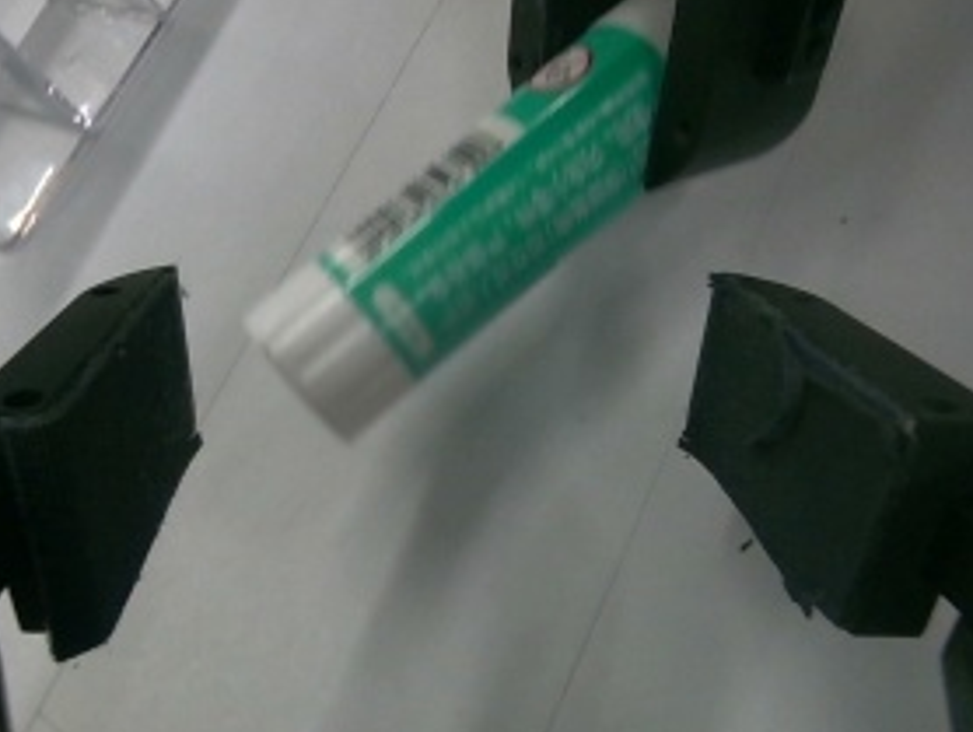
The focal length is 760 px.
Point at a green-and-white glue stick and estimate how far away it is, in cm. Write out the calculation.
Pixel: (414, 278)
Edge pixels: (290, 382), (663, 69)
Apparent size = √((663 − 290)² + (382 − 69)²) = 487 px
Actual size ≈ 6.8 cm
Depth = focal length × actual size / apparent size = 760 × 6.8 / 487 = 10.6 cm
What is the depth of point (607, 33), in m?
0.11
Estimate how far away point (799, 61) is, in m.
0.10
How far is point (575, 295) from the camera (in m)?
0.15
